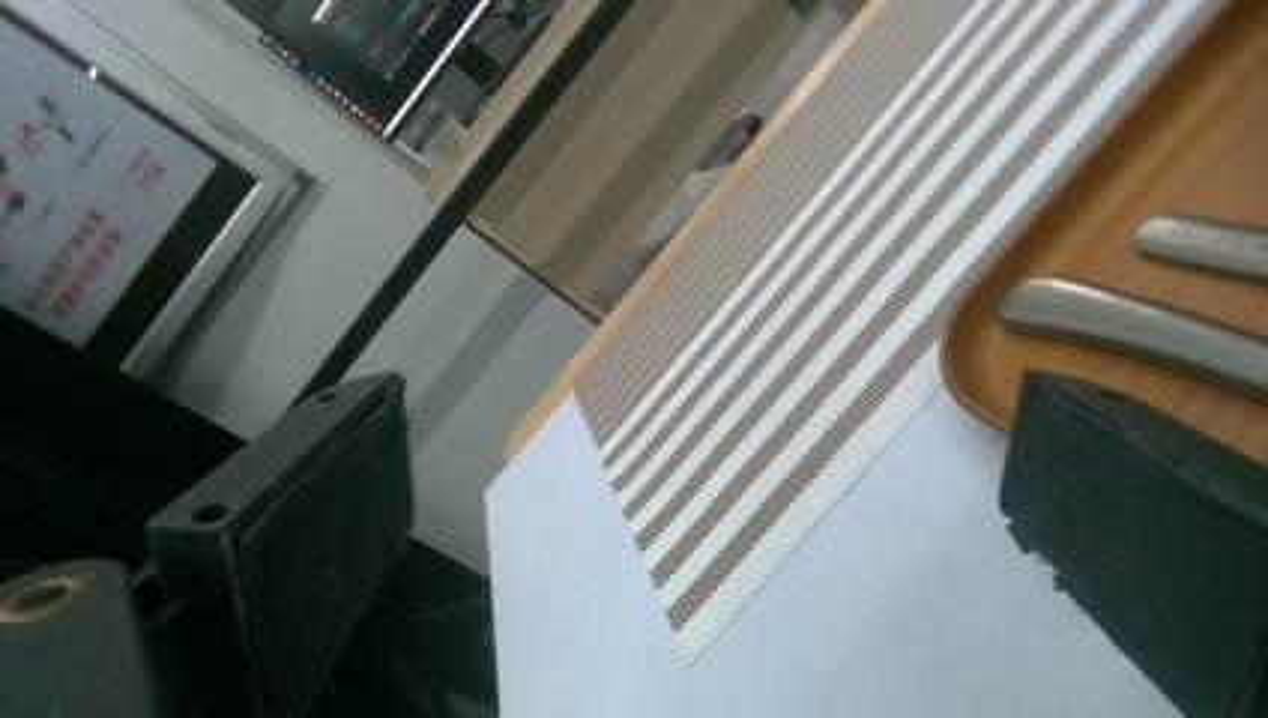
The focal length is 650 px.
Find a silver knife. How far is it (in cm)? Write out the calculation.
Location: (1090, 312)
Edges: (1132, 354), (1146, 299)
Apparent size = sqrt((1146 - 1132)**2 + (354 - 299)**2) = 57 px
Physical size ~ 1.4 cm
Depth = focal length * physical size / apparent size = 650 * 1.4 / 57 = 16.0 cm
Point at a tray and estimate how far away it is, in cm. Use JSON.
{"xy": [1176, 163], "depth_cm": 17.9}
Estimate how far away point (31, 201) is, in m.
1.08
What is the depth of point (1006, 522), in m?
0.16
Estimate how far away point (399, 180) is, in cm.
127.9
